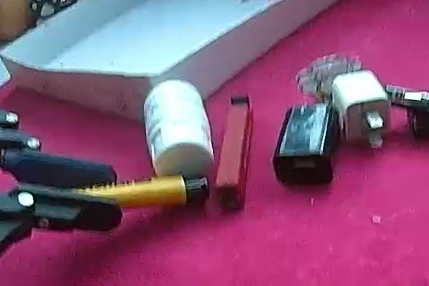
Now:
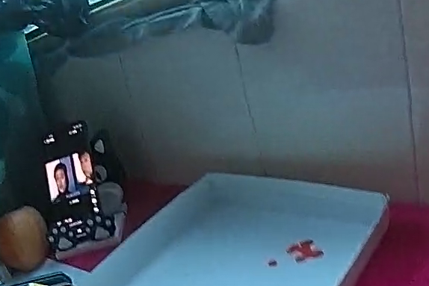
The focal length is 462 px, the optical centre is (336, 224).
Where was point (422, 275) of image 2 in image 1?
[392, 11]
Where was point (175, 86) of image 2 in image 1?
out of view
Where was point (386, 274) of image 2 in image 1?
[356, 9]
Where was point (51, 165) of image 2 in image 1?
out of view
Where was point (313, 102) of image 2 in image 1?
out of view
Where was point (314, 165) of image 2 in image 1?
out of view
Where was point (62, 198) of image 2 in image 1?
out of view
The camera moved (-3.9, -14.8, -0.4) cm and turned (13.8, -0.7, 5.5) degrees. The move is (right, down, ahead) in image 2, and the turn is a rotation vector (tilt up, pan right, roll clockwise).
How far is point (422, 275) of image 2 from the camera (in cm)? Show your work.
Same point in image 1: (392, 11)
Lens distortion: too large to triangulate
Estimated depth ≈ 42.6 cm
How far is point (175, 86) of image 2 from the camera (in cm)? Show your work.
Same point in image 1: out of view, so can't triangulate
Estimated depth ≈ 54.9 cm
